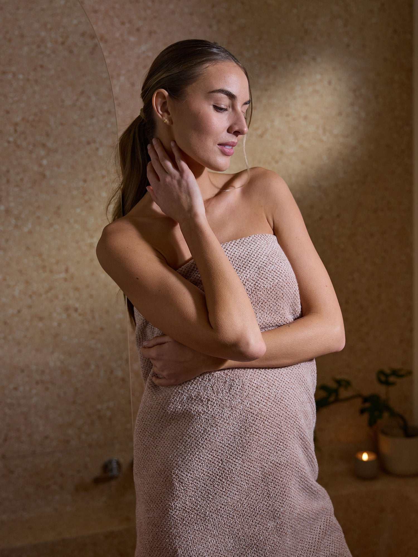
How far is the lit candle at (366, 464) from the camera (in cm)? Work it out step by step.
Edges: (366, 450), (366, 479)
Physical size ≈ 10.2 cm
Apparent size = 479 - 450 = 29 px
Focal length ≈ 500 px
Depth = focal length × physical size / apparent size = 500 × 10.2 / 29 = 175.9 cm
